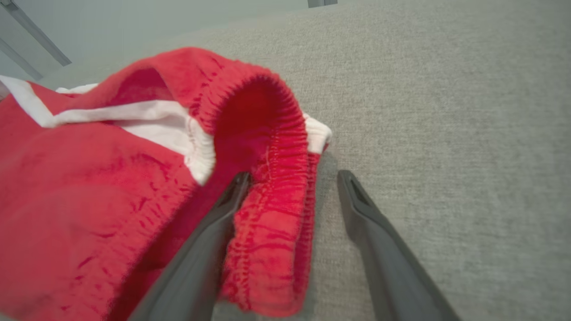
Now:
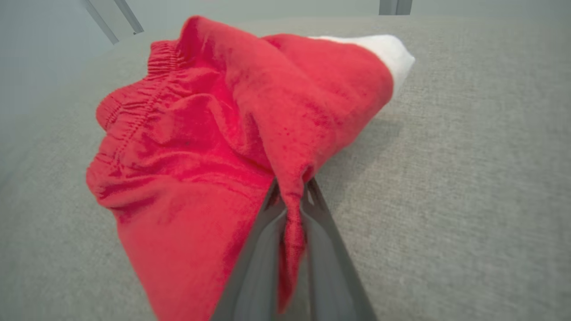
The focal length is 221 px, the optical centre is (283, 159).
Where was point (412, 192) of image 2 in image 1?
[346, 157]
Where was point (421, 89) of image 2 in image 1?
[344, 61]
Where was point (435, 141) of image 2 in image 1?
[362, 105]
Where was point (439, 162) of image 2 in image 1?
[368, 123]
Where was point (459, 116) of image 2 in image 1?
[381, 78]
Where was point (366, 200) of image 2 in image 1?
hidden
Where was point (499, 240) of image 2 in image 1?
[436, 183]
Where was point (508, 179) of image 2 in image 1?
[434, 124]
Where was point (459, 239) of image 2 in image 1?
[397, 192]
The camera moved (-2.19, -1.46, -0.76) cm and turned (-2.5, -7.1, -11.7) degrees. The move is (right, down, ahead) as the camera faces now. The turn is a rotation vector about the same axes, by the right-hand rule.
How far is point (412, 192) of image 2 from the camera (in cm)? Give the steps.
Same point in image 1: (346, 157)
Lens distortion: small
Without the rotation = (346, 157) rotated by (2.5, 7.1, 11.7) degrees = (377, 163)
Parallax in x = 377 − 412 = -35 px
Pixels from centre = 377 − 283 = 94 px
Depth = (focal length × move right − pixels from centre × move ahead) ÷ parallax = (221 × (-2.19) − 94 × (-0.76)) ÷ (-35) = (-483.99 − (-71.44)) ÷ (-35) = -412.55 ÷ (-35) = 11.8 cm
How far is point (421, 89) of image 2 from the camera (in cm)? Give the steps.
Same point in image 1: (344, 61)
Lens distortion: small
Without the rotation = (344, 61) rotated by (2.5, 7.1, 11.7) degrees = (397, 62)
Parallax in y = 62 − 89 = -27 px
Pixels from centre = 62 − 159 = -97 px
Depth = (focal length × move down − pixels from centre × move ahead) ÷ parallax = (221 × (-1.46) − (-97) × (-0.76)) ÷ (-27) = (-322.66 − 73.72) ÷ (-27) = -396.38 ÷ (-27) = 14.7 cm
